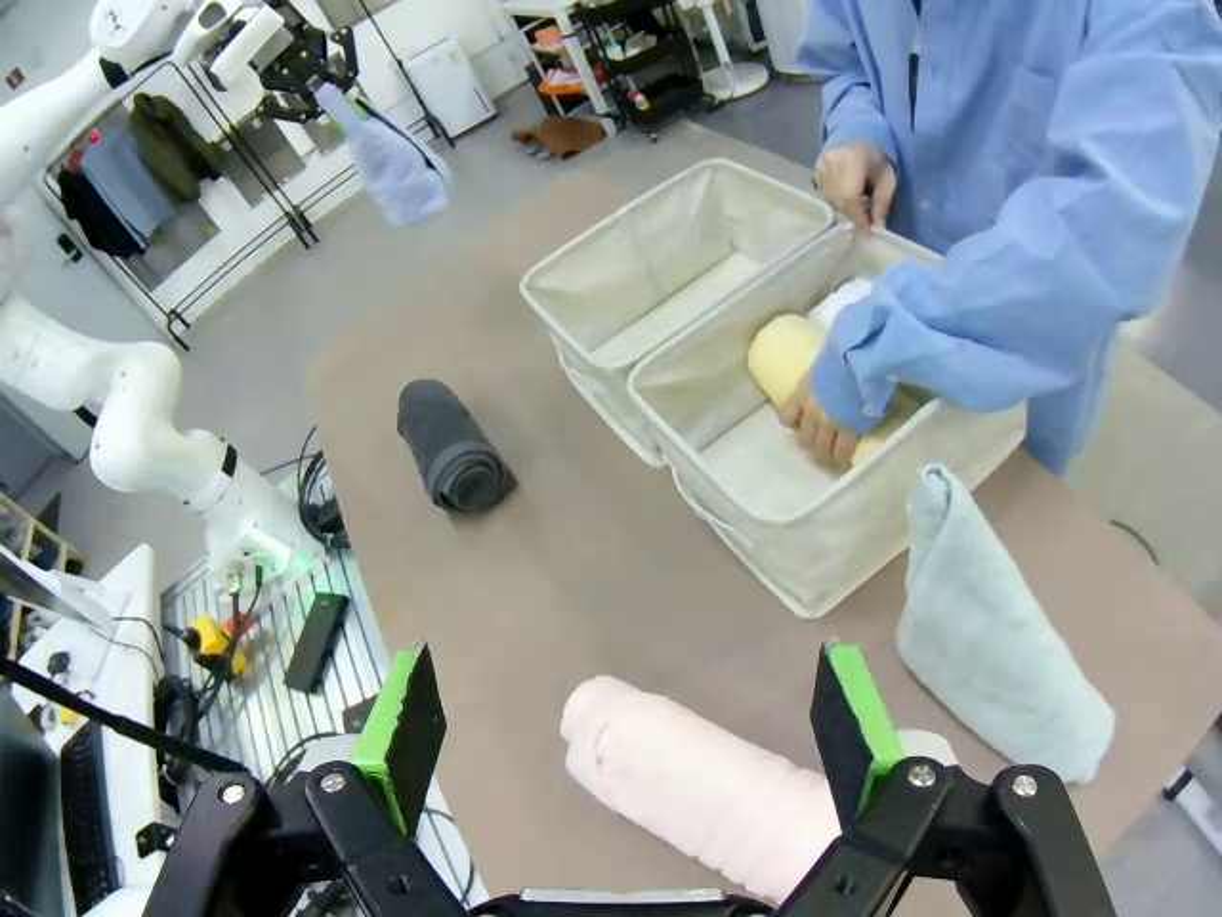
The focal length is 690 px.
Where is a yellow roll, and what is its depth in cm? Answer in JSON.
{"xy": [787, 344], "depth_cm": 58.9}
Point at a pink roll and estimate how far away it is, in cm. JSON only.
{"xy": [718, 797], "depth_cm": 41.7}
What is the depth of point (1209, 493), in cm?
118.7
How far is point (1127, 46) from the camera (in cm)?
30.7
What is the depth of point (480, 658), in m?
0.636
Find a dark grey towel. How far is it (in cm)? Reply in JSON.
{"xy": [464, 472], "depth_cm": 69.0}
